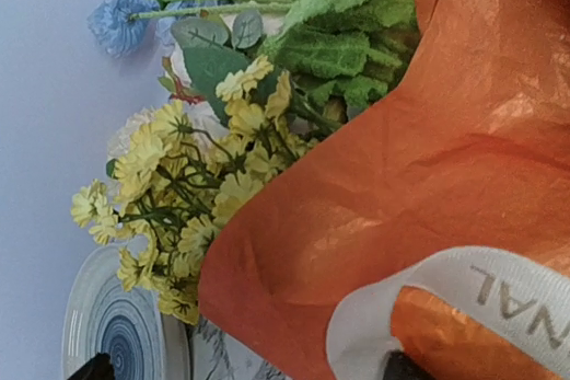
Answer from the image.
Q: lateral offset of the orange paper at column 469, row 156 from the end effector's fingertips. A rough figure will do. 0.07 m to the right
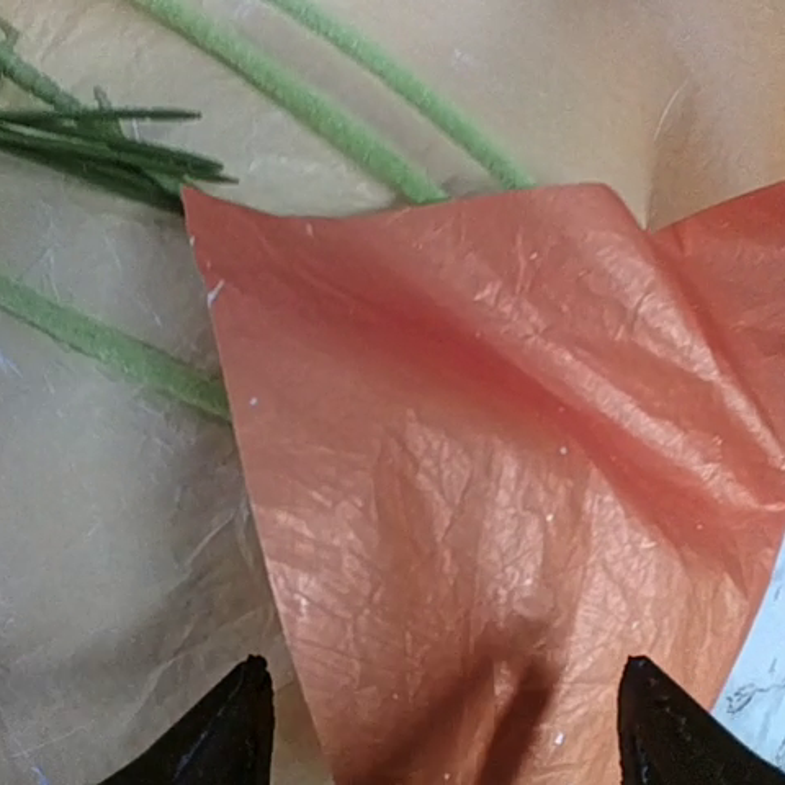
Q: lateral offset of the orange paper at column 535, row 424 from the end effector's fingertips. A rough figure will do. 0.02 m to the right
